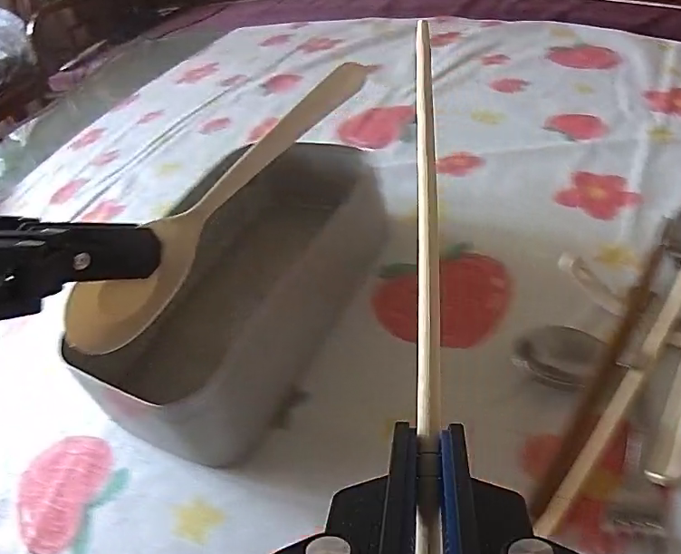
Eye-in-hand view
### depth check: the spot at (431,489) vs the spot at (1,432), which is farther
Looking at the spot at (431,489) and the spot at (1,432), the one further back is the spot at (1,432).

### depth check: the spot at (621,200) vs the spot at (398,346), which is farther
Looking at the spot at (621,200) and the spot at (398,346), the one further back is the spot at (621,200).

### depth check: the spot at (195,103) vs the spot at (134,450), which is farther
Looking at the spot at (195,103) and the spot at (134,450), the one further back is the spot at (195,103).

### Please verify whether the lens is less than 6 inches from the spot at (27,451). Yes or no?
No

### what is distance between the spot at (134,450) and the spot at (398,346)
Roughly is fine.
A string stretched from the spot at (134,450) to the spot at (398,346) would measure 6 inches.

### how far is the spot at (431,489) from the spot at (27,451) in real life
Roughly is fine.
Between the spot at (27,451) and the spot at (431,489), the distance is 12 inches.

